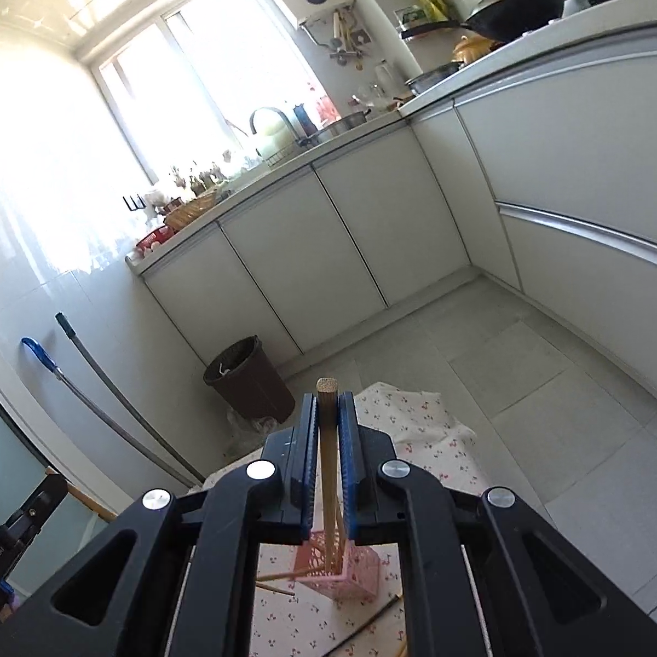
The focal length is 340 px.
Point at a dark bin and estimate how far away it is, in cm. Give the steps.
Pixel: (251, 386)
Edge pixels: (226, 401), (276, 372)
Apparent size = √((276 - 226)² + (401 - 372)²) = 58 px
Actual size ≈ 21.3 cm
Distance from the camera = focal length · actual size / apparent size = 340 · 21.3 / 58 = 124.9 cm
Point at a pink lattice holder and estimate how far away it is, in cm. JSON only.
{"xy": [357, 578], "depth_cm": 31.3}
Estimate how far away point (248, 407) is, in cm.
117.3
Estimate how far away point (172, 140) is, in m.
1.59
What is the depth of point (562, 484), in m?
0.52
